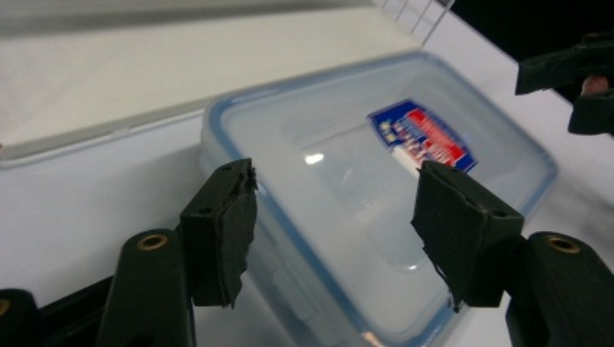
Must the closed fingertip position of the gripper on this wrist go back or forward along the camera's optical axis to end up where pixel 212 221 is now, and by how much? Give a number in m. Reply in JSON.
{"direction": "back", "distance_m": 0.044}

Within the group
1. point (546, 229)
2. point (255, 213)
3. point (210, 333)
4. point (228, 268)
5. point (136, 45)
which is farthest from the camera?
point (546, 229)

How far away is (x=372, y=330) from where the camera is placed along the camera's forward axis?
0.100 meters

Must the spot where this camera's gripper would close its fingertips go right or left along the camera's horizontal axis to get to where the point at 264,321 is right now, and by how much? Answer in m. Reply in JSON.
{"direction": "left", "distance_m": 0.031}

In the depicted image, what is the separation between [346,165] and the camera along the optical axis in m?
0.136

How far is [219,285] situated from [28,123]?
16.0 cm

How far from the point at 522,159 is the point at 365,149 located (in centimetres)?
11.3

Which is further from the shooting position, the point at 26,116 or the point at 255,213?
the point at 26,116

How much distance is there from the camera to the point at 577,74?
0.721ft

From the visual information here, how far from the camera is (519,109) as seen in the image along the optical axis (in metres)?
0.404

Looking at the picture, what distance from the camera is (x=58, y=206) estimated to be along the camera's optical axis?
0.501ft

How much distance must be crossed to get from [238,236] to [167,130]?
14.6 cm

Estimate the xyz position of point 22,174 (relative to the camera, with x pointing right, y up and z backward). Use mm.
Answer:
(-142, 0, -156)

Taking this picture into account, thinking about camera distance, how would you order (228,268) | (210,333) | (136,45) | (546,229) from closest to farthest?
(228,268), (210,333), (136,45), (546,229)

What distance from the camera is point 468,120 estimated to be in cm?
19.3

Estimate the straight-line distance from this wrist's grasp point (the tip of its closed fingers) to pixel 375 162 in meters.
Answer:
0.038

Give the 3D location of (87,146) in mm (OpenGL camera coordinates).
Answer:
(-123, 15, -175)

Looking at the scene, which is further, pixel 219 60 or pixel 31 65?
pixel 219 60

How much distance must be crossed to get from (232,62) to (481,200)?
0.220 metres

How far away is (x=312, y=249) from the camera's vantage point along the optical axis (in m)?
0.110

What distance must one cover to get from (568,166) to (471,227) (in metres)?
0.386

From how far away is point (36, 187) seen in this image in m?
0.154

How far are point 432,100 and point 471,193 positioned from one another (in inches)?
5.07

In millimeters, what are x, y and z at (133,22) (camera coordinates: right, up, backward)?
(-130, 114, -234)

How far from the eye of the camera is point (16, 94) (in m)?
0.167

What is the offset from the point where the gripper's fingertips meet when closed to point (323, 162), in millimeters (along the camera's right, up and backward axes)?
(-3, 7, -23)
